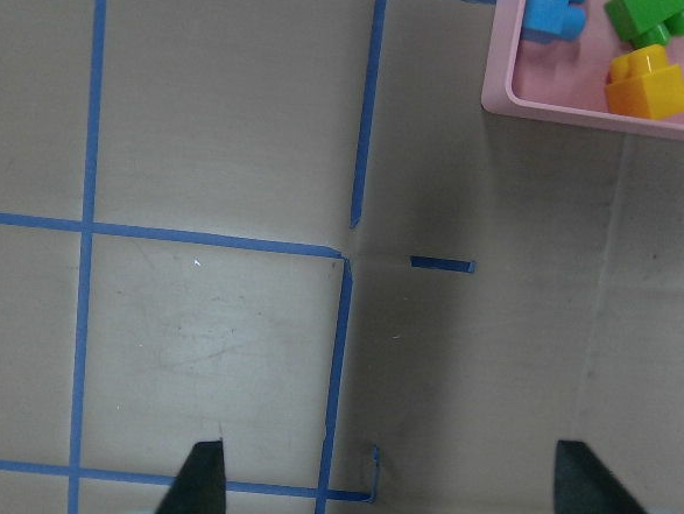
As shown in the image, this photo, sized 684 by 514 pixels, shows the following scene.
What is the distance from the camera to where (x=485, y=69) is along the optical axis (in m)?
0.480

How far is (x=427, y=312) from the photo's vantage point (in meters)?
0.510

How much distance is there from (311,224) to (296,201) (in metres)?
0.025

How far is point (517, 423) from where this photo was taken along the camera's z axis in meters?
0.527

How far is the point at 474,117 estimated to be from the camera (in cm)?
48.6

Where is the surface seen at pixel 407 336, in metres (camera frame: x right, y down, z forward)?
(0.062, 0.075, 0.513)

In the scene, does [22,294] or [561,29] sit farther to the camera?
[22,294]

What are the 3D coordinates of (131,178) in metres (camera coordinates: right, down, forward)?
(-0.190, -0.070, 0.490)

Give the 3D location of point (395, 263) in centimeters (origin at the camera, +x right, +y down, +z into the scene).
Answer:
(5.0, 0.7, 50.4)

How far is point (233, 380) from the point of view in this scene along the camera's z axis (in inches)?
20.36

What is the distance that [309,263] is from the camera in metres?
0.503

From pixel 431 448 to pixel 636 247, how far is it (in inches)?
10.79

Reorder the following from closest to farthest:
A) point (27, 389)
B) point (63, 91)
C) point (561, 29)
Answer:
point (561, 29) → point (63, 91) → point (27, 389)

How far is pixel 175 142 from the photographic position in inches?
19.15

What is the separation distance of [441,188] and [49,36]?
0.369 metres

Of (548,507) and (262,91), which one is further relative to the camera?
(548,507)

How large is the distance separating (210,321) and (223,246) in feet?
0.235

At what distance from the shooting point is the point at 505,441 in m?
0.529

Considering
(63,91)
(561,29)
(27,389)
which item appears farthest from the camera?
(27,389)

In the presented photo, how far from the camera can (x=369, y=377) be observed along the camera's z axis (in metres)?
0.518

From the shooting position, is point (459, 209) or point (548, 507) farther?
point (548, 507)

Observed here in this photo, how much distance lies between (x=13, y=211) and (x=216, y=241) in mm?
184

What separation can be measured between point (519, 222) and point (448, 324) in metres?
0.117
